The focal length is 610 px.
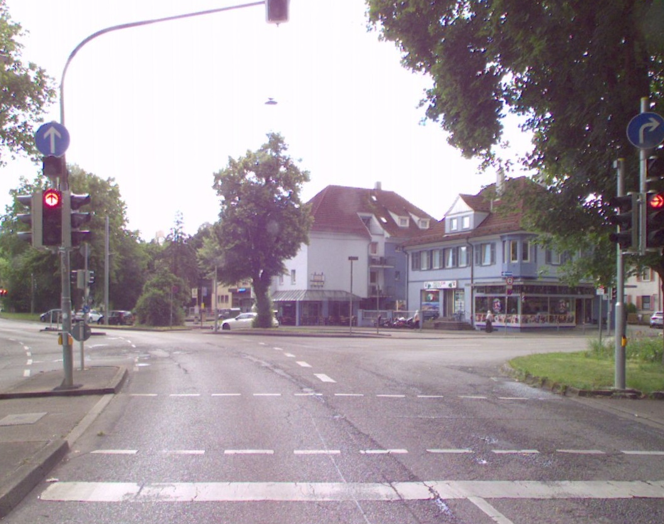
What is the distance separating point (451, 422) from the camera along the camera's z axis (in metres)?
7.92

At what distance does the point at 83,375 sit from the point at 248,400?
4457 mm

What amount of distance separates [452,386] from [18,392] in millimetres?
7930

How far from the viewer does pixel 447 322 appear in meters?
48.4

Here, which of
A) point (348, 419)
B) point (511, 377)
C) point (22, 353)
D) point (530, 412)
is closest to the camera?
point (348, 419)

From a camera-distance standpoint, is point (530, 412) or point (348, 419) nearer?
point (348, 419)

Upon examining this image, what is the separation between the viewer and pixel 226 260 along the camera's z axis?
37397 millimetres

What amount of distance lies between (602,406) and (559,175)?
978 cm

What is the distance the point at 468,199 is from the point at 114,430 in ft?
151

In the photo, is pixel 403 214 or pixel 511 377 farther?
pixel 403 214

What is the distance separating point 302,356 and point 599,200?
9.22m

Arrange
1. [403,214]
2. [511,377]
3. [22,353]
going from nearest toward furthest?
[511,377]
[22,353]
[403,214]

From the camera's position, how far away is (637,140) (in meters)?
10.6

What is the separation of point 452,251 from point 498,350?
87.2 ft

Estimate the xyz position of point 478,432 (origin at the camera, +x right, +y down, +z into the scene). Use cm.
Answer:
(173, 204, 738)

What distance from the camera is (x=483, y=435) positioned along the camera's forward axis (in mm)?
7269

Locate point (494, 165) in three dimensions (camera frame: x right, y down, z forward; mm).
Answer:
(4228, -2495, 16819)

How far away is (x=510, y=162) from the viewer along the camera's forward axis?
17.3 meters

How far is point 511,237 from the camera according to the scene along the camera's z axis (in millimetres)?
44886

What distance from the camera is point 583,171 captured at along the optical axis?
48.5 ft

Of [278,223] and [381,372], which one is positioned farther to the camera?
[278,223]

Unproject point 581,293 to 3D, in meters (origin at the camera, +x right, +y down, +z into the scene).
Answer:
(18.41, 2.44, 47.12)

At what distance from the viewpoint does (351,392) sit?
10.6 metres
